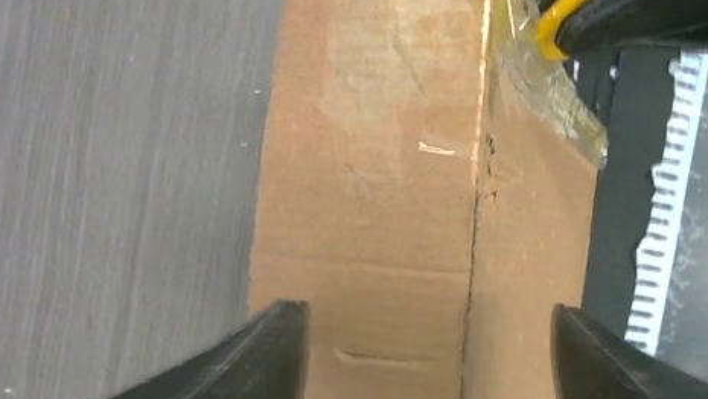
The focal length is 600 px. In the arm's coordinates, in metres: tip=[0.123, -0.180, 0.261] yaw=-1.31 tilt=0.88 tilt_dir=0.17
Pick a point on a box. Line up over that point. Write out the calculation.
Box: pixel (428, 183)
Where the gripper would land: (428, 314)
Error right in the picture: about 0.000 m
Error up in the picture: about 0.033 m
Picture right, in the arm's axes = (cos(yaw), sin(yaw)) = (cos(-1.31), sin(-1.31)) = (0.258, -0.966)
Picture up, in the arm's axes = (-sin(yaw), cos(yaw)) = (0.966, 0.258)
Move = error right * picture right + error up * picture up = 0.000 * (0.258, -0.966) + 0.033 * (0.966, 0.258) = (0.032, 0.009) m
Target = tip + move = (0.123, -0.180) + (0.032, 0.009) = (0.155, -0.171) m
Distance to move = sqrt(0.032^2 + 0.009^2) = 0.033 m
Lined up to begin with (within 0.02 m)? 0.033 >= 0.02, so no
